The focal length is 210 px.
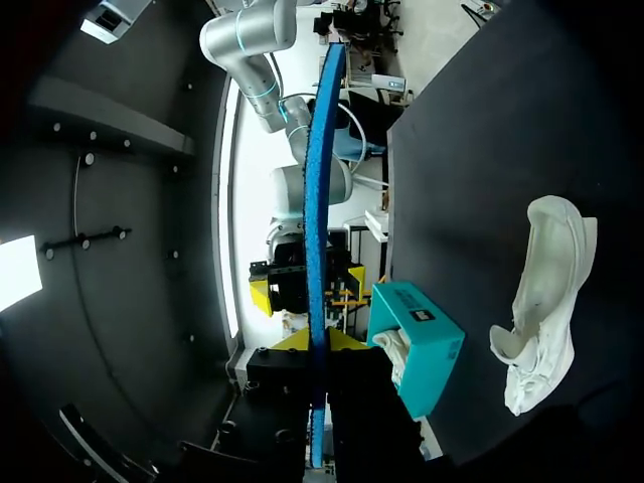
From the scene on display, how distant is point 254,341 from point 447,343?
12.606 ft

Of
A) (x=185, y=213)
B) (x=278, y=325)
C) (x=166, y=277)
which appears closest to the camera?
(x=166, y=277)

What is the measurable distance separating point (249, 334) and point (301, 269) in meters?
3.831

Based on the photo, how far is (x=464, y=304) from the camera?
0.383m

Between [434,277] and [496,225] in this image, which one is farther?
[434,277]

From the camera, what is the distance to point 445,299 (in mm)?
466

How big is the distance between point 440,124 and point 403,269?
21.27 inches

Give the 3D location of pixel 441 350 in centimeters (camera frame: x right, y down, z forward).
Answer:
(25.7, 22.1, 36.1)

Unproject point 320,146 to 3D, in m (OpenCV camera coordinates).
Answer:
(0.000, -0.036, 0.070)

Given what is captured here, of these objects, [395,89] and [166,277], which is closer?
[395,89]

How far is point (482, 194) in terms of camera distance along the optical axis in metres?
0.325

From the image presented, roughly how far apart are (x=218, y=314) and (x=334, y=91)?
12.001 feet

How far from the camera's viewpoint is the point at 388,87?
209.3 cm

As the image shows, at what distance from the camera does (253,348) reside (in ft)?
11.720

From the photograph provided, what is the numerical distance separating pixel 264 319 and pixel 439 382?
342.7 centimetres

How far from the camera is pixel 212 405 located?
8.205 ft

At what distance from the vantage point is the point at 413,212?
27.06 inches

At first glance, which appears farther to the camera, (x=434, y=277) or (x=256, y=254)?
(x=256, y=254)

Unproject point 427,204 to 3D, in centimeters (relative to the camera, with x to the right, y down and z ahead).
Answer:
(32.3, -12.7, 57.8)

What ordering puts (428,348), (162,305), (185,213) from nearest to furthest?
(428,348), (162,305), (185,213)

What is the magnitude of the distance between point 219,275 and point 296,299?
298.0 cm

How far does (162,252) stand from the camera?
240.9 centimetres

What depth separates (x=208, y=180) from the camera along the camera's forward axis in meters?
2.757
